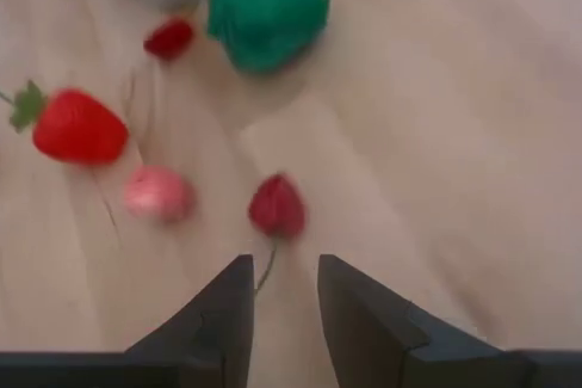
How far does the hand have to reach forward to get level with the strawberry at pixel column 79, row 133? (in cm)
About 9.1 centimeters.

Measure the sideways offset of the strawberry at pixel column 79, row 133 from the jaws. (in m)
Left 0.096 meters.

